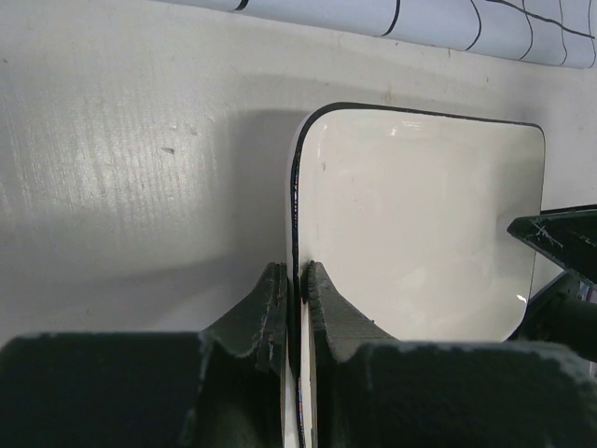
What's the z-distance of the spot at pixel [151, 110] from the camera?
roughly 121 mm
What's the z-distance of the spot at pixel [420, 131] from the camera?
roughly 198 mm
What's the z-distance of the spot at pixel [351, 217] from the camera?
roughly 176 mm
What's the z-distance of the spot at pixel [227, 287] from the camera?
roughly 148 mm
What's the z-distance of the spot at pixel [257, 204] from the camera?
roughly 152 mm
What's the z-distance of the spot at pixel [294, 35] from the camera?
roughly 152 mm
